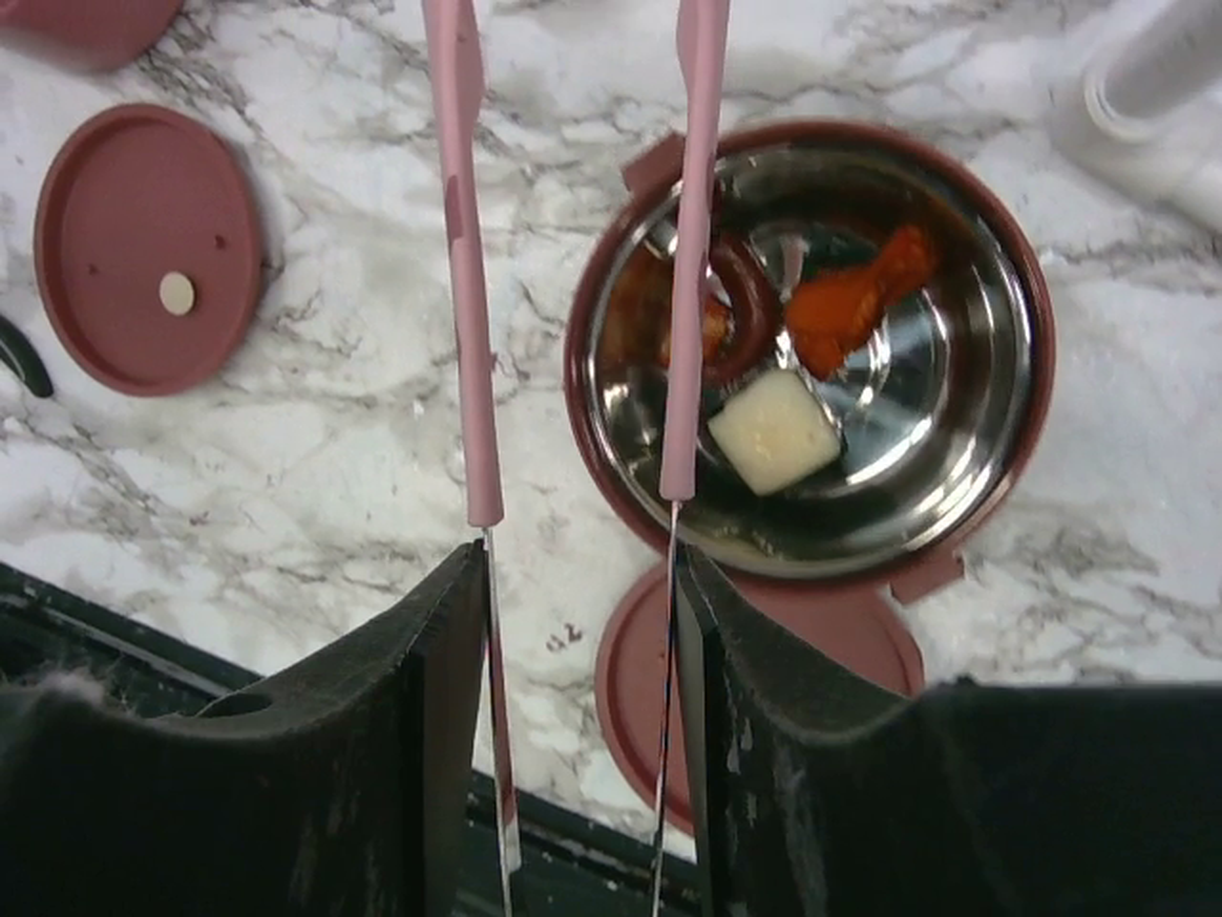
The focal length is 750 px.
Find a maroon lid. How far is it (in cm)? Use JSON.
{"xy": [146, 230], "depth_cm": 38.4}
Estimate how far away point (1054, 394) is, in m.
0.29
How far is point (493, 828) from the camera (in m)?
0.39
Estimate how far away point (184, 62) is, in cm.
36.8
